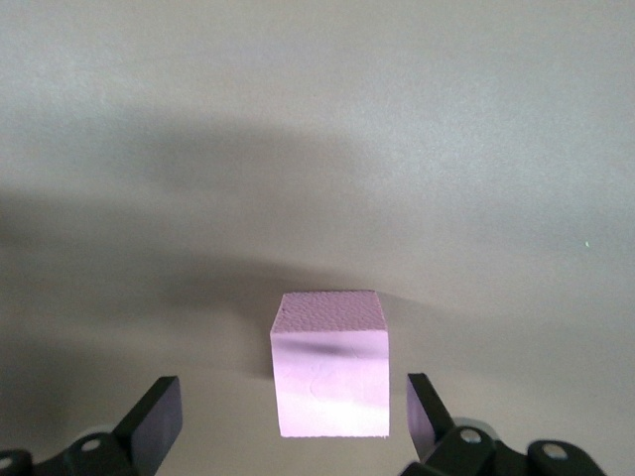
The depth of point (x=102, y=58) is 21.8 cm.
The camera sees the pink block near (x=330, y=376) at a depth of 19.7 cm.
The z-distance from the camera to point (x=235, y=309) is 25.3 cm.
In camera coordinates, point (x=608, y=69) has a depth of 21.4 cm.
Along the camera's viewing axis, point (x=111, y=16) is 21.3 cm out.
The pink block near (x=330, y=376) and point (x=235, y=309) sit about 8.6 cm from each other.
